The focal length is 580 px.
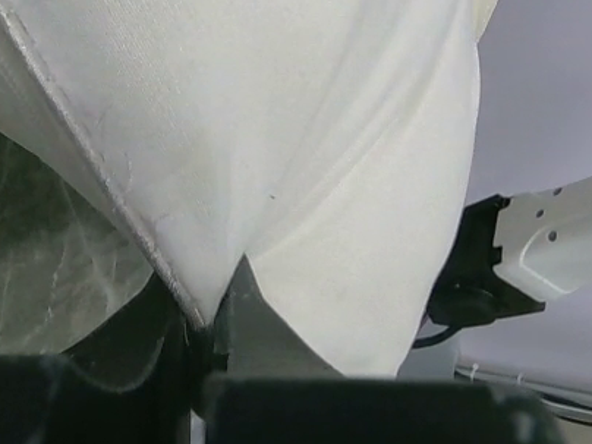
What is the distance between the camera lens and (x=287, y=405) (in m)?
0.03

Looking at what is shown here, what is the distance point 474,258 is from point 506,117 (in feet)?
1.15

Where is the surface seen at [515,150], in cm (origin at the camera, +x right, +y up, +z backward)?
(26.4, 8.8, -72.1)

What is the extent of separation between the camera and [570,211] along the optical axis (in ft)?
1.23

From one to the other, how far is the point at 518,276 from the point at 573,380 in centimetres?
43.6

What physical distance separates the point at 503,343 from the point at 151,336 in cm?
78.1

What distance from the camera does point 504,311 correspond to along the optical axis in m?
0.43

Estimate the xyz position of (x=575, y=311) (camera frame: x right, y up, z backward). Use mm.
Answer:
(337, -108, -739)

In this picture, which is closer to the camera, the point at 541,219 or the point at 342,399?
the point at 342,399

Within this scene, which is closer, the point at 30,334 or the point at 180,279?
the point at 180,279

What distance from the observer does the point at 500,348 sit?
79.9 centimetres

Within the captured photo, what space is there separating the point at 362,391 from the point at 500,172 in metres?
0.75

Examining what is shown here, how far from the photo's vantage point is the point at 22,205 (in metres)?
0.24

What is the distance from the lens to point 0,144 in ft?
0.76

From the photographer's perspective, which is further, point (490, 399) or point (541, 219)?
point (541, 219)

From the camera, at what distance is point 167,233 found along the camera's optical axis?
0.11 m

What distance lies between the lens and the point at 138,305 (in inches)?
3.96

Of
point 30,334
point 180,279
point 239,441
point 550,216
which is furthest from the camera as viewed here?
point 550,216

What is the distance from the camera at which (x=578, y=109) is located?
2.212 ft

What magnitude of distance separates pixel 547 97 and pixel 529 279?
1.185 ft

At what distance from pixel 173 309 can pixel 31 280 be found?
177mm

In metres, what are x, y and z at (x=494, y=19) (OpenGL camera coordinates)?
(0.233, 0.239, -0.687)

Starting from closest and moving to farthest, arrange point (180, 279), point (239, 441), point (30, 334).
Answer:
1. point (239, 441)
2. point (180, 279)
3. point (30, 334)
